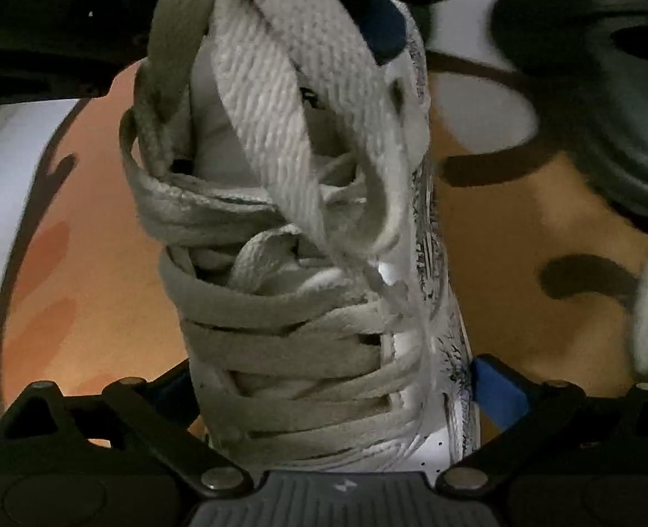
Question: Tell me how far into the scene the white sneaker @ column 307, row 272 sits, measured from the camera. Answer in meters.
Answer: Approx. 0.100 m.

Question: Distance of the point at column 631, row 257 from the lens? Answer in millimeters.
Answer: Approx. 203 mm.

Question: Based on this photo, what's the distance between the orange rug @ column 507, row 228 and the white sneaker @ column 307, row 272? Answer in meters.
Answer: Approx. 0.160 m.

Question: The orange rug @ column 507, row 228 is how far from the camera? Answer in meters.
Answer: Approx. 0.217 m.

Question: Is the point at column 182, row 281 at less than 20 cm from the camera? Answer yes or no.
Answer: Yes.

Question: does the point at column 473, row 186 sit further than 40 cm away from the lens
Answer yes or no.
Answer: No.

